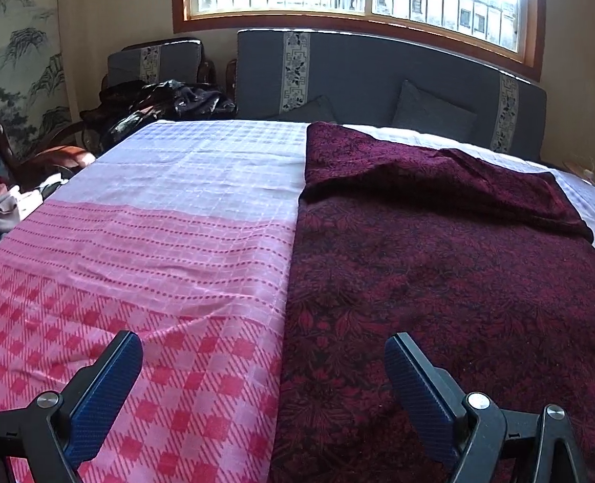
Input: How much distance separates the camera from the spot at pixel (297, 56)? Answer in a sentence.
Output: The spot at pixel (297, 56) has a depth from the camera of 124.3 centimeters.
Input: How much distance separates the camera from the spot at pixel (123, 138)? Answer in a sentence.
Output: The spot at pixel (123, 138) has a depth from the camera of 92.8 centimeters.
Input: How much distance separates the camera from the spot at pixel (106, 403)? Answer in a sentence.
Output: The spot at pixel (106, 403) has a depth from the camera of 7.0 centimeters.
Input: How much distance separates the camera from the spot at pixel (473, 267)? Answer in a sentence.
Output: The spot at pixel (473, 267) has a depth from the camera of 25.6 centimeters.
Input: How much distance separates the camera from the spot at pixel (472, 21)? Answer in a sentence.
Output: The spot at pixel (472, 21) has a depth from the camera of 127.1 centimeters.
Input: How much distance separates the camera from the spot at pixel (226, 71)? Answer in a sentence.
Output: The spot at pixel (226, 71) has a depth from the camera of 136.2 centimeters.
